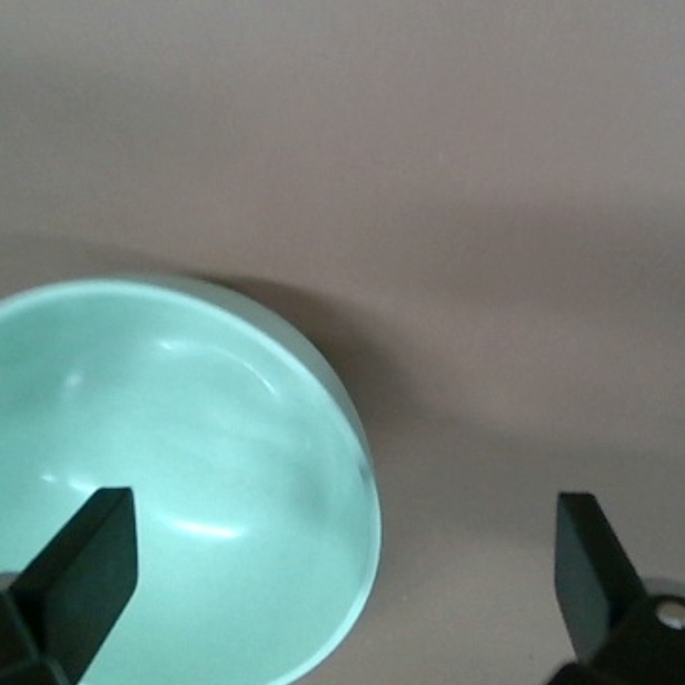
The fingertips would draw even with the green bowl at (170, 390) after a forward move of 3.4 in.
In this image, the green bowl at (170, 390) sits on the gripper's left.
